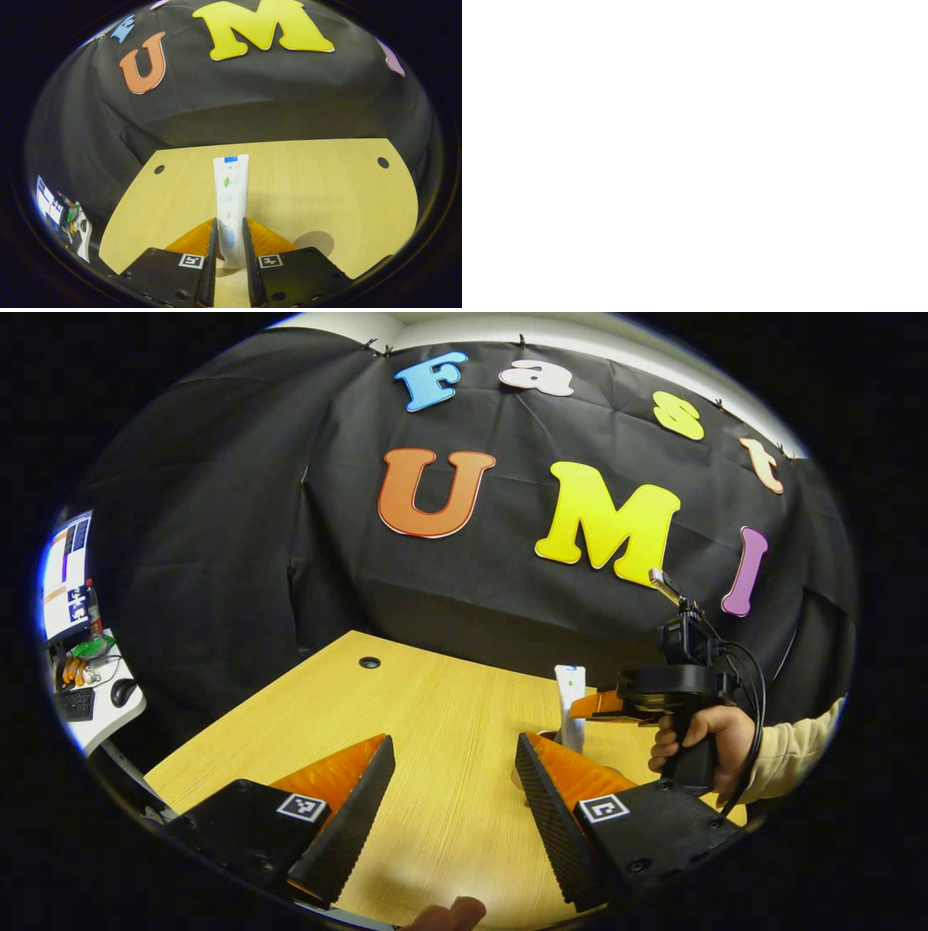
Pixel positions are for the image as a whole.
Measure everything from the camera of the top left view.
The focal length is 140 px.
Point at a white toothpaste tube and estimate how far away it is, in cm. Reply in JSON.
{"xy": [231, 191], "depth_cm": 13.3}
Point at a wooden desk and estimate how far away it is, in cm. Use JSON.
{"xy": [322, 191], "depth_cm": 29.1}
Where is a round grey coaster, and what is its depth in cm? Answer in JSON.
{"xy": [315, 241], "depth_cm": 20.1}
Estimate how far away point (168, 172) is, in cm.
50.3
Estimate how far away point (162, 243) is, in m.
0.272
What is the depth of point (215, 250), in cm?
8.5
